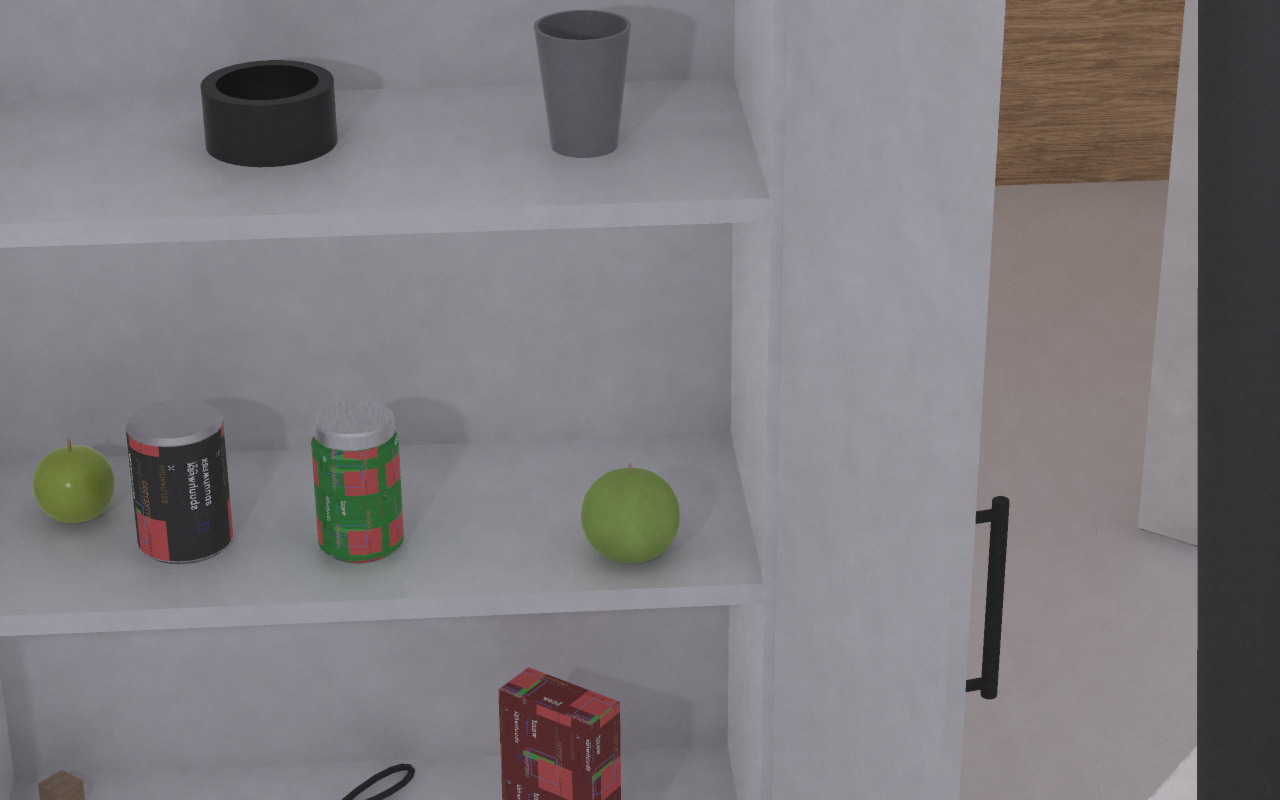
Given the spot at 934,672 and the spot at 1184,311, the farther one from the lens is the spot at 1184,311.
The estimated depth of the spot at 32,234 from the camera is 1.84 meters.
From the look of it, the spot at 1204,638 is 0.41 meters from the camera.
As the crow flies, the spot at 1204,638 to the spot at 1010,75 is 3.18 meters.
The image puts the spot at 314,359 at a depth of 2.17 meters.
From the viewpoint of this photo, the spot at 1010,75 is 3.54 meters away.
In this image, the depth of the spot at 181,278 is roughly 2.13 meters.
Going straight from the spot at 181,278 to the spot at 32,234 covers 0.30 meters.
